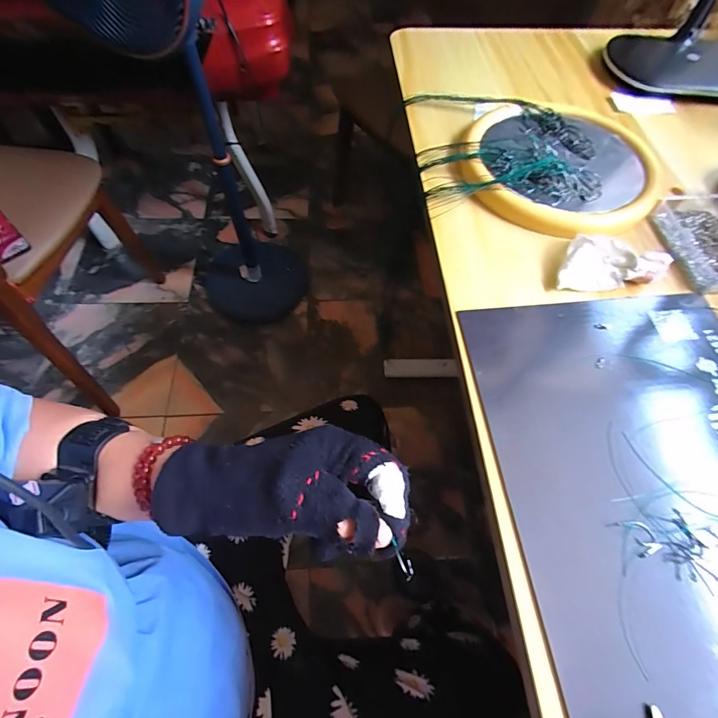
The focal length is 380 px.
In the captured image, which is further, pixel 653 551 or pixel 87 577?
pixel 87 577

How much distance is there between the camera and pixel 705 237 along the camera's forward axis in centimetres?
33.0

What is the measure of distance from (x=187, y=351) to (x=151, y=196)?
0.76 m

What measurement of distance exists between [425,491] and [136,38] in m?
1.09

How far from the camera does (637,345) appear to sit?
27.9 cm

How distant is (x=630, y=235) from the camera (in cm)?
33.8

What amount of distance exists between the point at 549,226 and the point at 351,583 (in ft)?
2.91

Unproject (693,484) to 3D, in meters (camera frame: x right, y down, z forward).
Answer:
(0.205, 0.077, 0.233)

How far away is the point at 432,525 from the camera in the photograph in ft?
3.24

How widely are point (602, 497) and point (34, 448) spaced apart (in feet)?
1.25

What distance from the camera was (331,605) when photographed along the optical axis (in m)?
0.88

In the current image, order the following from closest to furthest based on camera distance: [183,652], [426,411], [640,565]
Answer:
[640,565] < [183,652] < [426,411]

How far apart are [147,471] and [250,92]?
2.839ft

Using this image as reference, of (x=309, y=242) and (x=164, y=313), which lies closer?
(x=164, y=313)

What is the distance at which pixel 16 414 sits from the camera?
0.930 feet

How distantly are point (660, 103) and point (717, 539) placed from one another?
1.561 feet

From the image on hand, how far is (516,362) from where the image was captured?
0.903 feet

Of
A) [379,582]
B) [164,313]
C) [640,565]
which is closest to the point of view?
[640,565]

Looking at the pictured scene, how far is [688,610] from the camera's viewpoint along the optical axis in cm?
20.3

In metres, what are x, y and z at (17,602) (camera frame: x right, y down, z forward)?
(-0.180, 0.128, 0.200)

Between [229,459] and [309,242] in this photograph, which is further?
[309,242]

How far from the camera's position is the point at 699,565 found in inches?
8.35

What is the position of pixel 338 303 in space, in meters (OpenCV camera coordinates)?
(-0.070, -0.193, 1.316)
